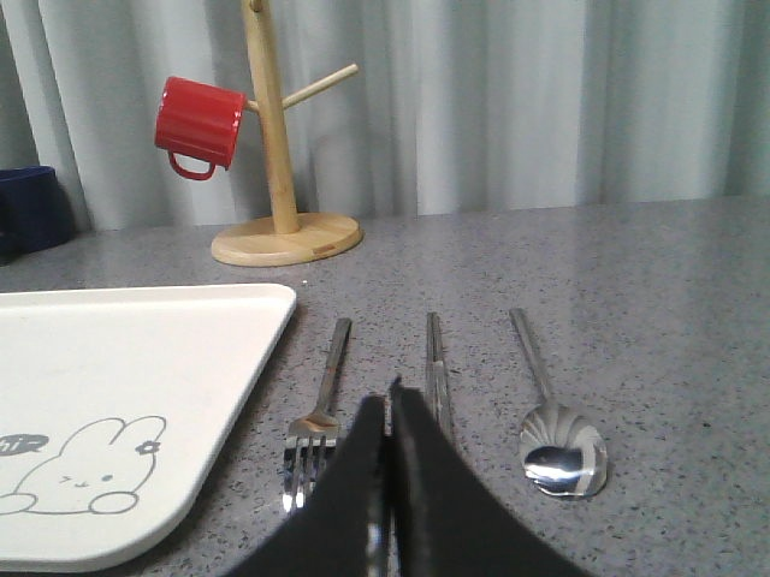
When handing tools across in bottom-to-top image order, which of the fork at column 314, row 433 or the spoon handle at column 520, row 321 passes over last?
the spoon handle
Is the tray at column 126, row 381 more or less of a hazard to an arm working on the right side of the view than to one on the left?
less
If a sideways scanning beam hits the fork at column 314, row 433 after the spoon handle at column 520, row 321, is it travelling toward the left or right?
left
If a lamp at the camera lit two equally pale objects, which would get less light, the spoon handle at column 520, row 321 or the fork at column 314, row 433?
the spoon handle
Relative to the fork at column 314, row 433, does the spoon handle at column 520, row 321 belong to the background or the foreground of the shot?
the background
